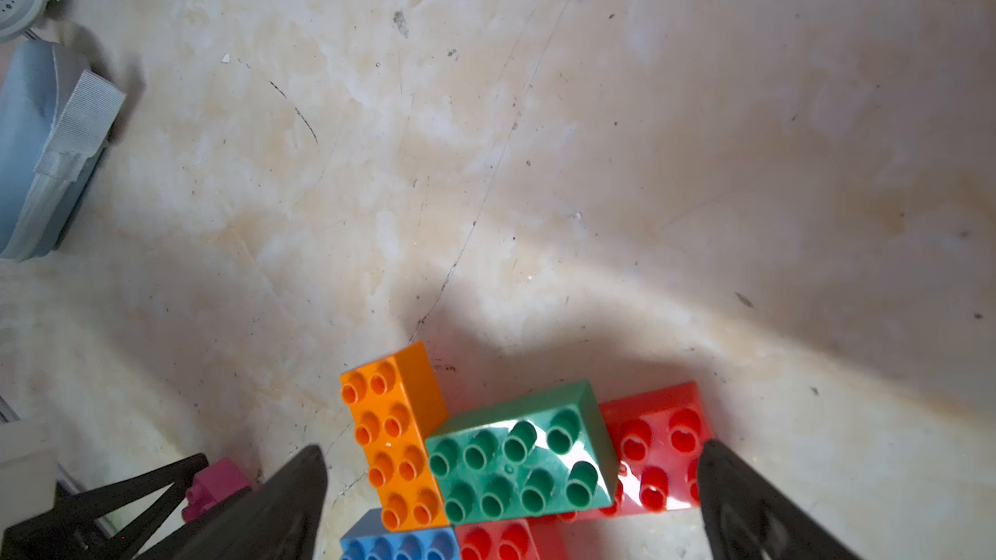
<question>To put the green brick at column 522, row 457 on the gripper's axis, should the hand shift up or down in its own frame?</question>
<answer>down</answer>
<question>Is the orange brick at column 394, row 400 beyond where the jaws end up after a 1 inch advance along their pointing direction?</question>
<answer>yes</answer>
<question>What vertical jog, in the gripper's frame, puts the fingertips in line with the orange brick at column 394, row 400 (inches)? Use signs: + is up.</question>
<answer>-1.0</answer>
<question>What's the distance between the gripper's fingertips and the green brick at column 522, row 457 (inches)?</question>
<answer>1.3</answer>
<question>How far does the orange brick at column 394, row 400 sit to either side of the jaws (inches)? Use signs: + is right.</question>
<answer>-1.7</answer>
